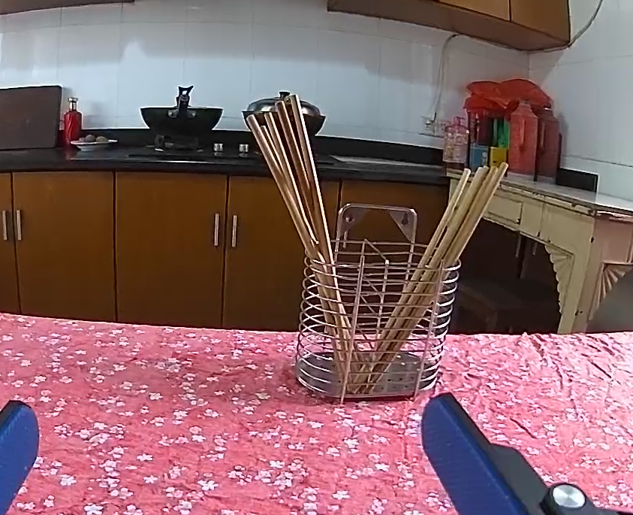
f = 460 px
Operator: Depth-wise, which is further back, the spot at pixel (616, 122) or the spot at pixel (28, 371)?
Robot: Probably the spot at pixel (616, 122).
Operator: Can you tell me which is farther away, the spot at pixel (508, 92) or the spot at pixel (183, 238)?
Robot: The farther one is the spot at pixel (508, 92).
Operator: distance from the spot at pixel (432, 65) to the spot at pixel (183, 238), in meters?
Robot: Roughly 1.48 metres in a straight line.
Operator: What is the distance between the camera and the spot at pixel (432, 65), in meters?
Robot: 2.10 metres or so.
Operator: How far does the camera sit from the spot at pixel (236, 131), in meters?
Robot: The spot at pixel (236, 131) sits about 1.98 metres away.
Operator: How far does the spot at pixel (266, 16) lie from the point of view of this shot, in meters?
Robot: Close to 1.89 metres.
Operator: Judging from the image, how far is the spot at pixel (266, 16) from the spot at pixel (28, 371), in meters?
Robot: About 1.93 metres, straight-line.
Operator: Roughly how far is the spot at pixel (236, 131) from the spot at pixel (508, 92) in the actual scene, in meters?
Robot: It's about 1.32 metres.
